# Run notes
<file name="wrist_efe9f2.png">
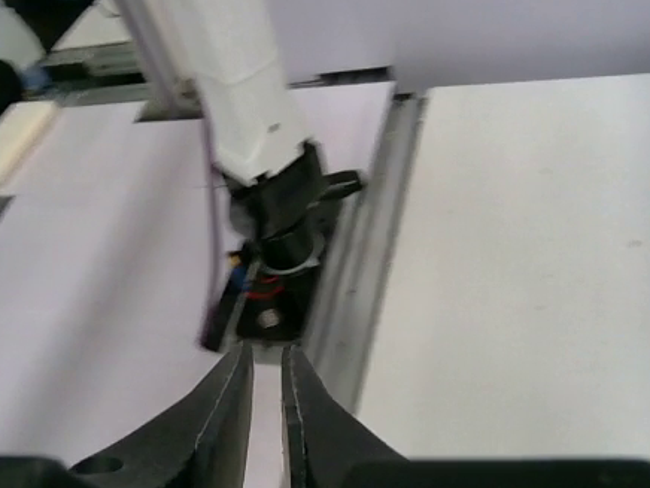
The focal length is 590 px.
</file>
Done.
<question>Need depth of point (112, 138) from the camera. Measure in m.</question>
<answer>0.837 m</answer>
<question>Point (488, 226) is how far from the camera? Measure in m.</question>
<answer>0.567 m</answer>
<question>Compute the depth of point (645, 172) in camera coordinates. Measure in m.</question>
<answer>0.569 m</answer>
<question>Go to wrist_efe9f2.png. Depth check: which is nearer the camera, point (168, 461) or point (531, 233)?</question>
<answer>point (168, 461)</answer>
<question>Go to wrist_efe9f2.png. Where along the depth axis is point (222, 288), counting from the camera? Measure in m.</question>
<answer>0.587 m</answer>
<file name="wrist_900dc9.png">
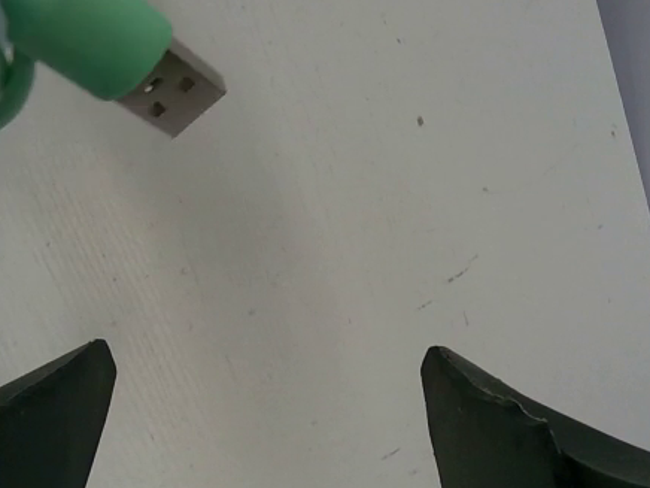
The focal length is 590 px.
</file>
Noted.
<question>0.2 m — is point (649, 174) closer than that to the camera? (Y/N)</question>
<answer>N</answer>
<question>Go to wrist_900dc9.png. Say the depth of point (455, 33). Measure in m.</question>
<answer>0.437 m</answer>
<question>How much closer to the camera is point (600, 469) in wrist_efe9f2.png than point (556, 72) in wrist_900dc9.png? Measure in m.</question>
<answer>0.453 m</answer>
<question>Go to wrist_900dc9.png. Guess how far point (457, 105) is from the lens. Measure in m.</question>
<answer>0.435 m</answer>
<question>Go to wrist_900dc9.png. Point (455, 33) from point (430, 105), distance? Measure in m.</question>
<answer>0.059 m</answer>
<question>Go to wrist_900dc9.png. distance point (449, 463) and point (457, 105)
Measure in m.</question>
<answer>0.347 m</answer>
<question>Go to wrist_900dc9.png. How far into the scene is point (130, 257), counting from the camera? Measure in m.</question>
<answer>0.314 m</answer>
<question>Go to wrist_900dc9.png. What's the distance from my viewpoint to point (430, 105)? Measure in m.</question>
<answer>0.422 m</answer>
